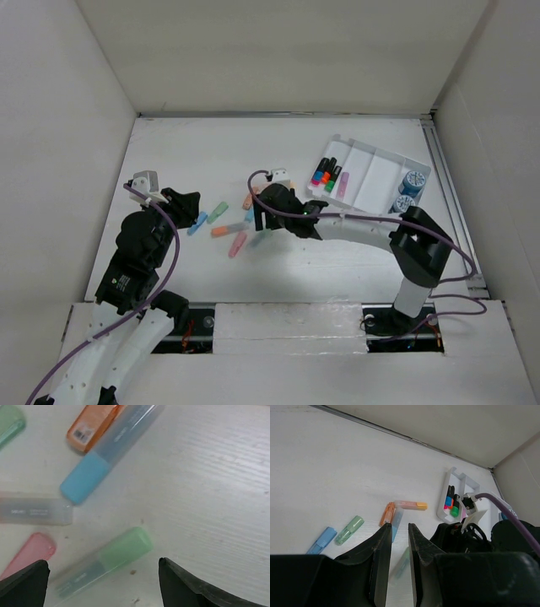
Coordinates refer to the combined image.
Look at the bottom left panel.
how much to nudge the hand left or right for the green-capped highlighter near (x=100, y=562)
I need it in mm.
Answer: 4 mm to the left
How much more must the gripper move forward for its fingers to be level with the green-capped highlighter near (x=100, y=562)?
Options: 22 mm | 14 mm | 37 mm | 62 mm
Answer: 37 mm
